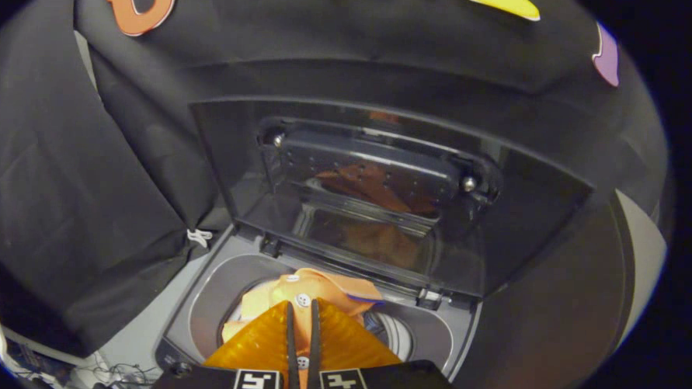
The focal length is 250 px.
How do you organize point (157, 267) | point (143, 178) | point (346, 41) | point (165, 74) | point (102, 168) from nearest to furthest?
1. point (346, 41)
2. point (165, 74)
3. point (102, 168)
4. point (143, 178)
5. point (157, 267)

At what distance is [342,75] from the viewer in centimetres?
42.4

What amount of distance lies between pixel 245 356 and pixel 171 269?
119.8 cm

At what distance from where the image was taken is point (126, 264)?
0.756 metres

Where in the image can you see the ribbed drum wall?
[386, 331]

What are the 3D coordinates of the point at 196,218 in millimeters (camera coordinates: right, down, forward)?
(-656, 121, 963)

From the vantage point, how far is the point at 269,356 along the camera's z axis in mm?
74

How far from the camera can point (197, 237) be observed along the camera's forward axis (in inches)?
38.27

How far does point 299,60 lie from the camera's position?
410mm

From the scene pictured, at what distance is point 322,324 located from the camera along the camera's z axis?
10.8 centimetres

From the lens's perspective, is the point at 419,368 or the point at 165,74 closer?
the point at 419,368

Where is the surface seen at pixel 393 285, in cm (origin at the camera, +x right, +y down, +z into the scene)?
(6.3, 12.9, 29.2)

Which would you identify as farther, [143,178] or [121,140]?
[143,178]

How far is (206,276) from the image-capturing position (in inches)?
10.99

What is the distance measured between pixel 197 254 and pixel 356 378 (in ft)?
3.956

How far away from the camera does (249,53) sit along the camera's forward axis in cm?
40.9

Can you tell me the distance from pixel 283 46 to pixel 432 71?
0.920ft

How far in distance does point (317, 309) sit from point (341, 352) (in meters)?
0.044
